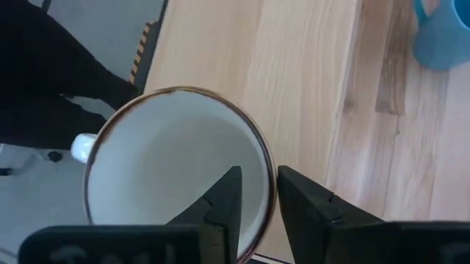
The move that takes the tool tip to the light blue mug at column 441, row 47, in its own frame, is 24.8 centimetres to the right, 5.3 centimetres up and 22.0 centimetres forward.
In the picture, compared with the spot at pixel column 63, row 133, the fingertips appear lower.
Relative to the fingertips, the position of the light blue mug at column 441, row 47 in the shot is higher.
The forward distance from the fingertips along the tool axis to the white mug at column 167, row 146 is 2.9 centimetres.
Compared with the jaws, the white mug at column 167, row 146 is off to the left.
